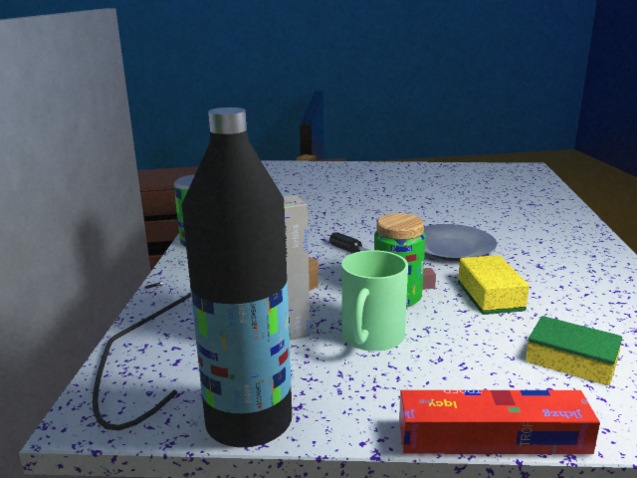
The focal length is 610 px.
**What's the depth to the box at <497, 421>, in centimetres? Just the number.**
55.5

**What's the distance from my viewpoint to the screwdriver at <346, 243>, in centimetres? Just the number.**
99.6

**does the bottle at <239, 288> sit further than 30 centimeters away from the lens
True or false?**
true

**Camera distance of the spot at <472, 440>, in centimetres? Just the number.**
56.4

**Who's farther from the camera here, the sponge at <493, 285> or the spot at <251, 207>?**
sponge at <493, 285>

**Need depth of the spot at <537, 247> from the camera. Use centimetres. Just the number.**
101.0

